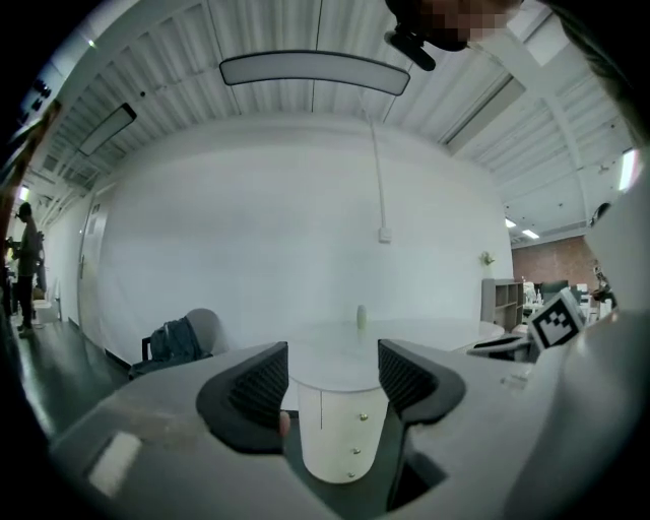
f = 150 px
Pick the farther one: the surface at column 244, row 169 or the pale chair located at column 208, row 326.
The surface at column 244, row 169 is farther.
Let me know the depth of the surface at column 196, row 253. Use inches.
I'd estimate 33.6 inches.
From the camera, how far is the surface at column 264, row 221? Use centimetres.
I'd say 93.5 centimetres.
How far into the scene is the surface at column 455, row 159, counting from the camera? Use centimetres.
Looks like 125.2 centimetres.
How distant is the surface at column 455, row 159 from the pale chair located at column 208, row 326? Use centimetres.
About 278.3 centimetres, straight-line.
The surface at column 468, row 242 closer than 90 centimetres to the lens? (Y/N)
N
